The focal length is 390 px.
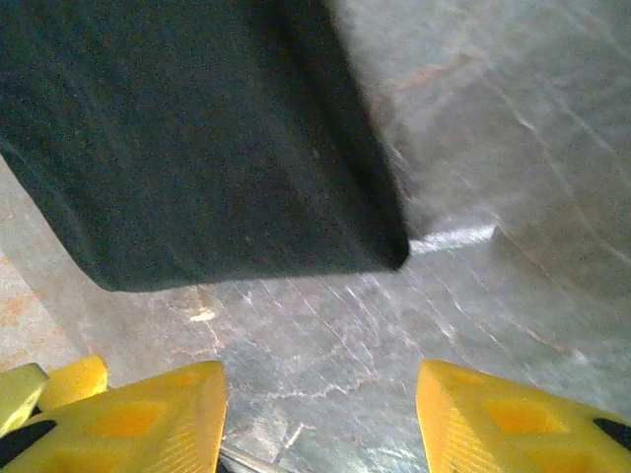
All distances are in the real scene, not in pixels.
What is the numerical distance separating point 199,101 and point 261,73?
0.093 ft

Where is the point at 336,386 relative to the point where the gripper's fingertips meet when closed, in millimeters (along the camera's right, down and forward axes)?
(8, 37, 87)

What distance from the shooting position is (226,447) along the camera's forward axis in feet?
1.170

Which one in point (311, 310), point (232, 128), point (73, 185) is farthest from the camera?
point (73, 185)

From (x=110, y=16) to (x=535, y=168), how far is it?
0.135 metres

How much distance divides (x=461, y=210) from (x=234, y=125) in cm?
7.0

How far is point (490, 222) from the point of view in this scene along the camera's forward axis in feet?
0.315

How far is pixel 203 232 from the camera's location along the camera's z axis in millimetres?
151

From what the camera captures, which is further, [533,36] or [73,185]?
[73,185]

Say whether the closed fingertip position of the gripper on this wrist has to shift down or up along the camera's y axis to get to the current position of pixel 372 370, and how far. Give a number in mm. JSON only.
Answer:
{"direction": "down", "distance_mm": 21}

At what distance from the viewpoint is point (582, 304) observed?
9.2cm

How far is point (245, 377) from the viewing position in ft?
0.793

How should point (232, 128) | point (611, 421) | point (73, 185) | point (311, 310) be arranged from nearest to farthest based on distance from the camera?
1. point (611, 421)
2. point (232, 128)
3. point (311, 310)
4. point (73, 185)

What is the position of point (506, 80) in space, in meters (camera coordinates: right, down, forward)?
(0.038, -0.032, 0.079)

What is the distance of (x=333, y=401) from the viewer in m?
0.189

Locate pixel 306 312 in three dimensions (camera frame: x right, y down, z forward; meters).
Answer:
(-0.006, 0.034, 0.165)

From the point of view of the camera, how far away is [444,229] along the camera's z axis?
10.5cm

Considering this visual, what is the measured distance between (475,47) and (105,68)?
0.128m

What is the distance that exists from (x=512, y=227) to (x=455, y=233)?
0.048 feet

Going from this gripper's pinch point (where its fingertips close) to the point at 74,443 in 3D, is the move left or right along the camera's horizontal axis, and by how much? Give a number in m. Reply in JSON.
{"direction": "left", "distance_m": 0.038}

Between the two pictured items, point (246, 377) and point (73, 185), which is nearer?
point (73, 185)

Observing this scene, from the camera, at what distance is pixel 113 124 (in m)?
0.155

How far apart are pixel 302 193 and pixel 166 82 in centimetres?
6.0

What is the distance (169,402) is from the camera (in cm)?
7.0

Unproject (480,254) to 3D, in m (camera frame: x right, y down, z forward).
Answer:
(0.043, 0.006, 0.102)

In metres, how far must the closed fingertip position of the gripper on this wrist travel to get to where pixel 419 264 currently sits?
0.045
